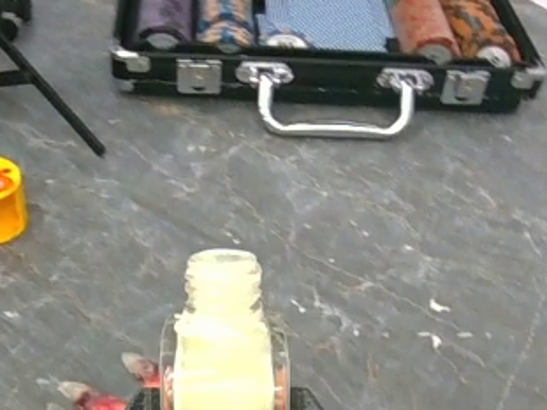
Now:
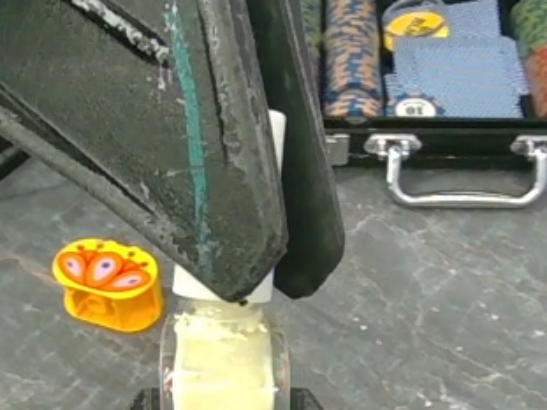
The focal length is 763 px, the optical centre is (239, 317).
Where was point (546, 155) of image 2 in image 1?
[411, 87]
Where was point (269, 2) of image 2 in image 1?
moved
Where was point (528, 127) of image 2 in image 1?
[394, 60]
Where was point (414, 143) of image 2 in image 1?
[285, 72]
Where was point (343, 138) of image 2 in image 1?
[216, 64]
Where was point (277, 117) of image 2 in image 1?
moved
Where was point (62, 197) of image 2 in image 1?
out of view
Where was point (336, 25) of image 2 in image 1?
out of view
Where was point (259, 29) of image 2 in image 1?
moved
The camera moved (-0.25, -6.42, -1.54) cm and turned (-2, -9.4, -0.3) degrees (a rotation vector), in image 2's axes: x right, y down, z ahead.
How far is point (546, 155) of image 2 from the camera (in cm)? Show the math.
Match in image 1: (411, 87)
Lens distortion: small
Corrected for the turn = (411, 87) rotated by (2, 9.4, 0.3) degrees = (553, 46)
Shift in y = 46 - 155 = -109 px
Pixels from centre = 46 - 317 = -271 px
Depth = (focal length × move down - pixels from centre × move ahead) / shift = (763 × (-6.42) - (-271) × (-1.54)) / (-109) = (-4898.46 - 417.34) / (-109) = -5315.8 / (-109) = 48.8 cm
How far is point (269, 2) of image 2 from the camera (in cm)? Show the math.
Match in image 1: it moved, so can't triangulate
Depth by eye ≈ 12.5 cm
